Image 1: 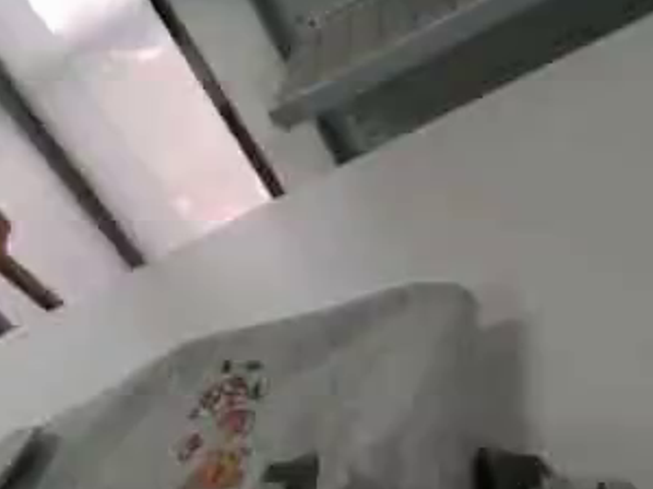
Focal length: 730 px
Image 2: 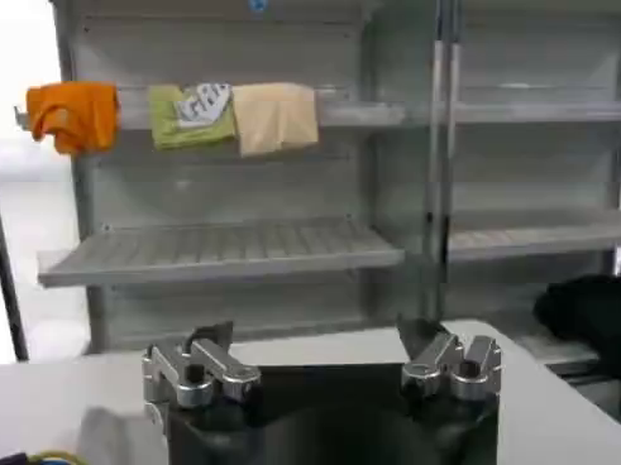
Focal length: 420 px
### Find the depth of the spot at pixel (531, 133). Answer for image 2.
150.7 cm.

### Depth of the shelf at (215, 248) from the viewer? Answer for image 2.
115.3 cm.

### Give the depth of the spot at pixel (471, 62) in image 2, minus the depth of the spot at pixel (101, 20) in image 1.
-25.2 cm.

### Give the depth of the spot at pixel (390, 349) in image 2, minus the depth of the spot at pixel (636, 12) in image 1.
-80.1 cm.

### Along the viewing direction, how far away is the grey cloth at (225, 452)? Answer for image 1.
27.4 cm.

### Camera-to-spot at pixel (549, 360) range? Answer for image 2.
120.4 cm.

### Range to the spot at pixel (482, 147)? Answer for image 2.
148.7 cm.

